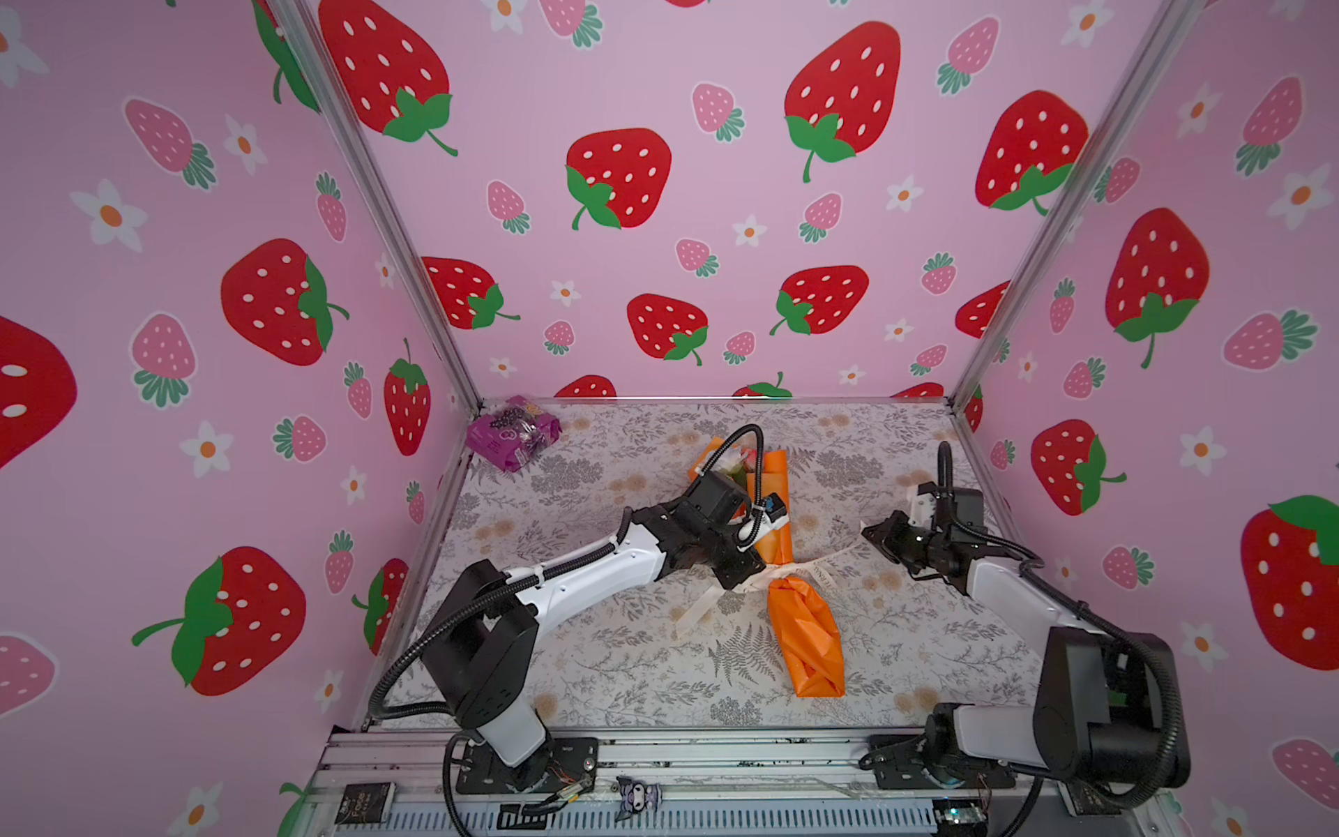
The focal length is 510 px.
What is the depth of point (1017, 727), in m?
0.536
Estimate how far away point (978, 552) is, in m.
0.649
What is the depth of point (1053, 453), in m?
0.956
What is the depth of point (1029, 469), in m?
1.017
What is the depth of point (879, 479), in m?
1.099
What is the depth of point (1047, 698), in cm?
46.5
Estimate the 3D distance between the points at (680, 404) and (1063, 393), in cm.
77.1
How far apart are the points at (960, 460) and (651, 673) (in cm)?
80.3
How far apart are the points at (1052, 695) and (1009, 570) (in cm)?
16.8
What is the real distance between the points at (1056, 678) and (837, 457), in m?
0.706
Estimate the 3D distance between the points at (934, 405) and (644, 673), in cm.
92.5
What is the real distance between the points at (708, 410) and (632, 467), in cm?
24.7
